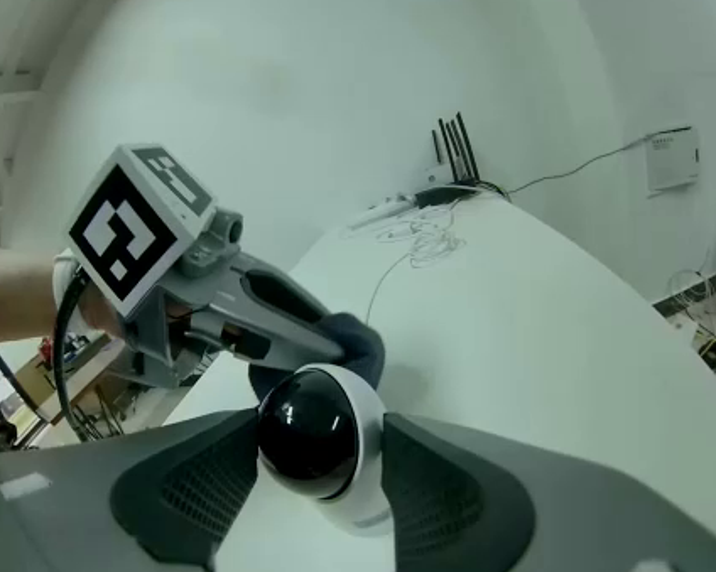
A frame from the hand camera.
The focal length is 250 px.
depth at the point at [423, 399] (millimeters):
216
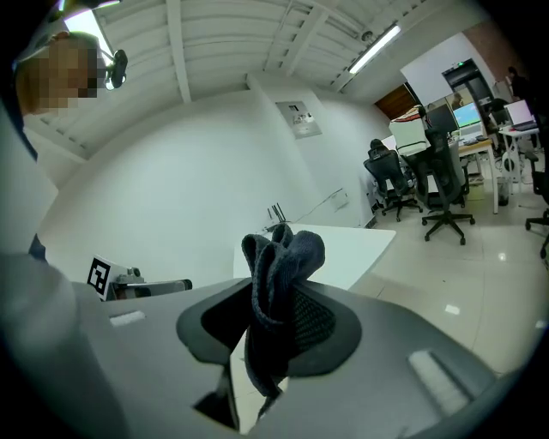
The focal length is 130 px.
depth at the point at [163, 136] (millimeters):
1099
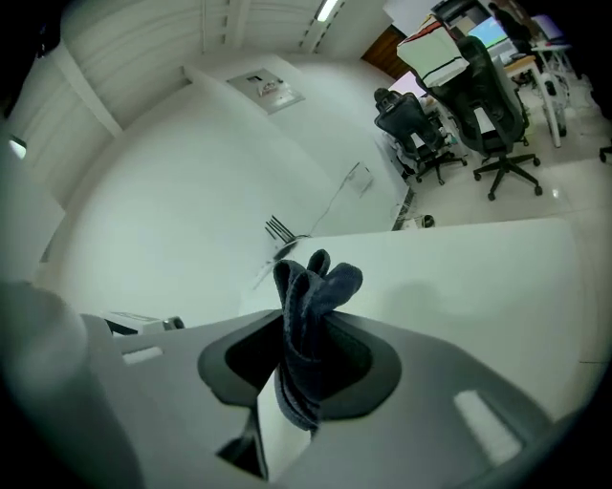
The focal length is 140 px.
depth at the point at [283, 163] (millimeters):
1125
